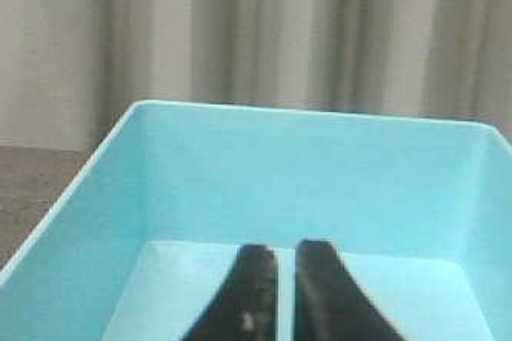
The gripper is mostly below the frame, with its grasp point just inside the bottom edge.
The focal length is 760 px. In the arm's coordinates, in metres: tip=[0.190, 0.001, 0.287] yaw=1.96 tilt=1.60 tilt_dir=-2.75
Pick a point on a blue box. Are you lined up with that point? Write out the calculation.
Blue box: at (177, 180)
Where the gripper would land if lowered straight down: below the image
Error right in the image ≈ -0.047 m
Error up in the image ≈ 0.368 m
Image right, in the arm's axes = (cos(yaw), sin(yaw)) = (cos(1.96), sin(1.96)) = (-0.379, 0.925)
Image up, in the arm's axes = (-sin(yaw), cos(yaw)) = (-0.925, -0.379)
Move = error right * image right + error up * image up = -0.047 * (-0.379, 0.925) + 0.368 * (-0.925, -0.379) = (-0.323, -0.183) m
Goal = tip + move = (0.190, 0.001) + (-0.323, -0.183) = (-0.133, -0.182) m
Distance to move = sqrt((-0.323)^2 + (-0.183)^2) = 0.371 m
Lined up (within 0.02 m)? 0.371 >= 0.02, so no
